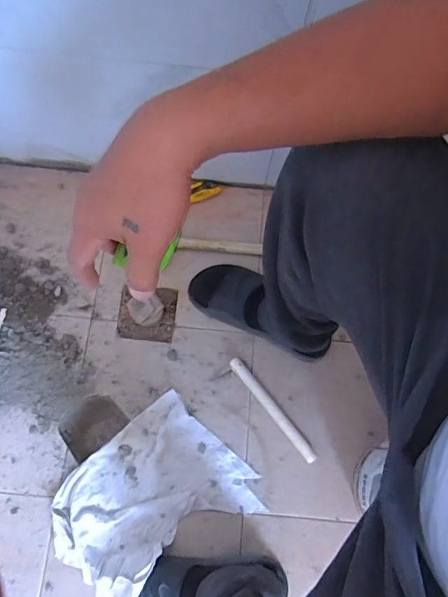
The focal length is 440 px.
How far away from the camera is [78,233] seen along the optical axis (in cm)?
30.9

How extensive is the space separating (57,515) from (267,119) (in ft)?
2.268

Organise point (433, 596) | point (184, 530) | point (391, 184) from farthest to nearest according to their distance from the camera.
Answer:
point (184, 530), point (433, 596), point (391, 184)

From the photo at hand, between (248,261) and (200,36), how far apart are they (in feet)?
1.312

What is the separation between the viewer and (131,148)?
0.279 metres

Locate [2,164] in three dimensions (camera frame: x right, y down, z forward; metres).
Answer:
(-0.459, -0.277, 0.904)

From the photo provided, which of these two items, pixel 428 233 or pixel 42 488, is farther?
pixel 42 488

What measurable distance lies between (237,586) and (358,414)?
14.19 inches

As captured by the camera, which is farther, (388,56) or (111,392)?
(111,392)

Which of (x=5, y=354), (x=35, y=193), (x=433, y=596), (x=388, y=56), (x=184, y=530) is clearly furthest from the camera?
(x=35, y=193)

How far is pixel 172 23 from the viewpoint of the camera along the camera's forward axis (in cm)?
56.0

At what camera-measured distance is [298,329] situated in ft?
2.133

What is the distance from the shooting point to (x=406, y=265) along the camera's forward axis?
1.162 feet

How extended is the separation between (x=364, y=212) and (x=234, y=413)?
514 mm

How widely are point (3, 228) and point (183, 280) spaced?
37.1cm

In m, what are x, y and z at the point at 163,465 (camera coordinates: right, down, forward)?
(-0.101, 0.280, 0.729)

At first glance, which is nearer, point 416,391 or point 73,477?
point 416,391

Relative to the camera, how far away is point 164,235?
0.295 metres

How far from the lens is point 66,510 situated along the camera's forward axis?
2.309 feet

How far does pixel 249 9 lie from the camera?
536 mm

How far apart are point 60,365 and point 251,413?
0.349 metres

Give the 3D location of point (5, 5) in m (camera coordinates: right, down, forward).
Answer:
(-0.275, -0.369, 0.551)

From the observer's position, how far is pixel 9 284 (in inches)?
32.07
